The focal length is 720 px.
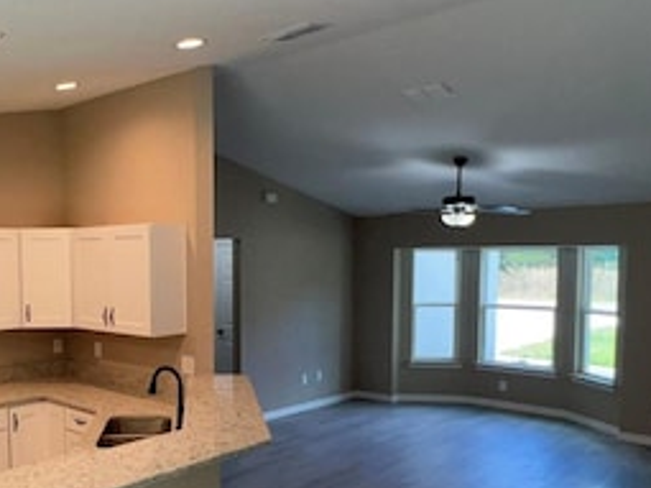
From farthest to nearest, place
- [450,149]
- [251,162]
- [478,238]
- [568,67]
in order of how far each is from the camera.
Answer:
1. [478,238]
2. [251,162]
3. [450,149]
4. [568,67]

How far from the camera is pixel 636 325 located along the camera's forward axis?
7.92 meters

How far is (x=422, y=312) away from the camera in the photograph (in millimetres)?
9853

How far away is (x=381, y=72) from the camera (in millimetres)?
4758

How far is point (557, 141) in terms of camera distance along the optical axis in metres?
5.96

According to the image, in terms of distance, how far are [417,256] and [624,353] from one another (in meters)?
2.76

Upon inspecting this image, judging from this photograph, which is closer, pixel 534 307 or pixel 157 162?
pixel 157 162

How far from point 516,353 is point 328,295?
248 centimetres

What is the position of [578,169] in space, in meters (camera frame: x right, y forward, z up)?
(2.11, 6.87, 0.61)

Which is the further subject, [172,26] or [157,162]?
[157,162]

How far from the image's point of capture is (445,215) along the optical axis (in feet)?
20.6

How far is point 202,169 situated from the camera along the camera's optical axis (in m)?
4.43

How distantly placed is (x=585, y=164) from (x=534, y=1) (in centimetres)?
307

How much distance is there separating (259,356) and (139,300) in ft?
12.4

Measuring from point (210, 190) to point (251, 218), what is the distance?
3412 millimetres

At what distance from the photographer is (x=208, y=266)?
447cm

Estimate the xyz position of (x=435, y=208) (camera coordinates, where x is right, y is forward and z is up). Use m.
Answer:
(1.22, 9.03, 0.39)

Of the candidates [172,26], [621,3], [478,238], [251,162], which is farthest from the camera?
[478,238]

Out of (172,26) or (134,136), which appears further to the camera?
(134,136)

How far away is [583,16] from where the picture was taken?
399cm

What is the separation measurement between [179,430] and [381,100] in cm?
300

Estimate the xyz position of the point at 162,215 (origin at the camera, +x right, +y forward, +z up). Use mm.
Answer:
(-1074, 4599, 180)

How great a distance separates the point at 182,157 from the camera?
14.7 feet
